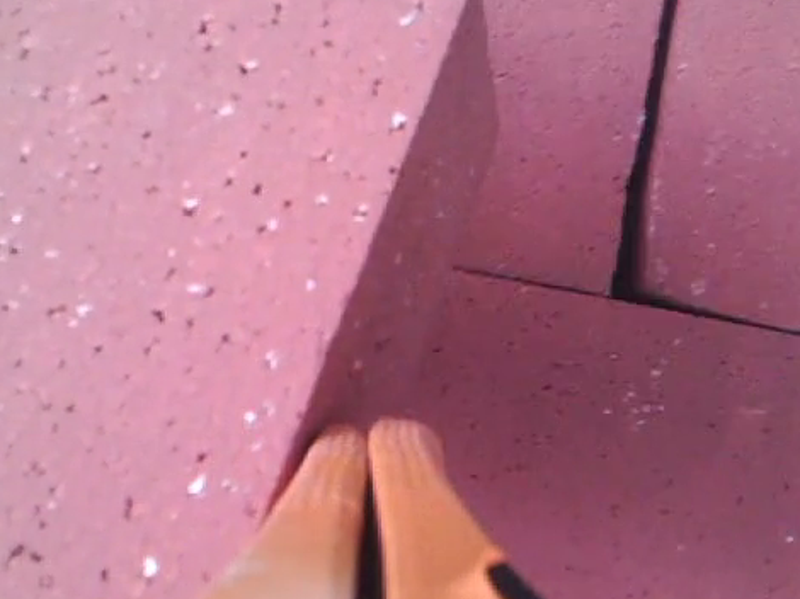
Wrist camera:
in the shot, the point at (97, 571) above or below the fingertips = below
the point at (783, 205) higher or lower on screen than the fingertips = higher
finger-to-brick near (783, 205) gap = 8.4 inches
